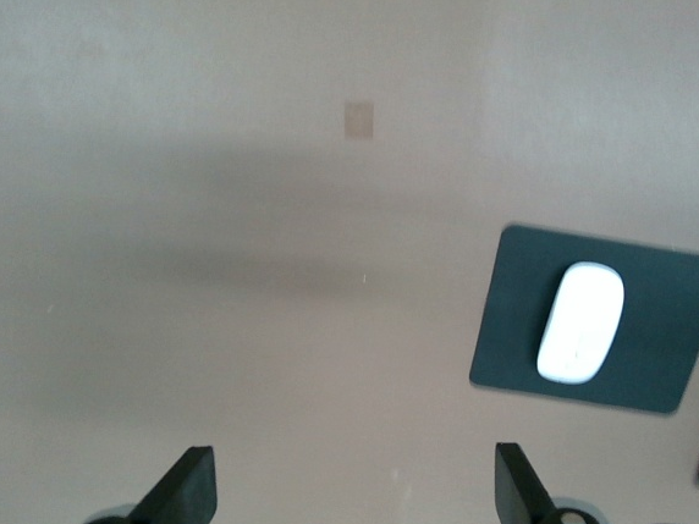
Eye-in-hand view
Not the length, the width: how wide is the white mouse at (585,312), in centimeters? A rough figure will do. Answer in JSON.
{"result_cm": 6}

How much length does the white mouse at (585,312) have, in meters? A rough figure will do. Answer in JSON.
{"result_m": 0.11}

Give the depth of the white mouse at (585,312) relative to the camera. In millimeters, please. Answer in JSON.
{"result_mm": 410}

